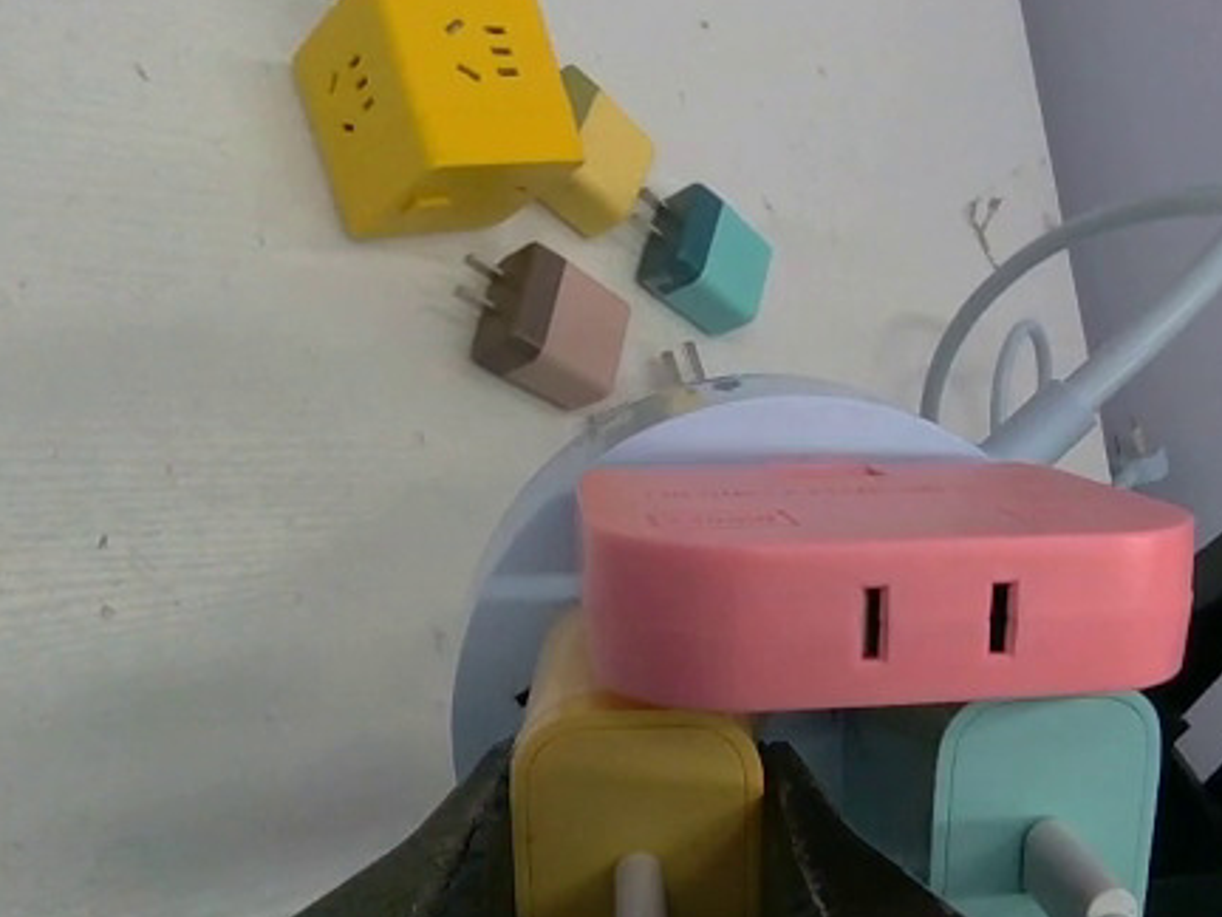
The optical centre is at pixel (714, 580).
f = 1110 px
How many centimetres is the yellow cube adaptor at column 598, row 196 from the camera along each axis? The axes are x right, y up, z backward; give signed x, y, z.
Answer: (-4.1, 13.6, -39.1)
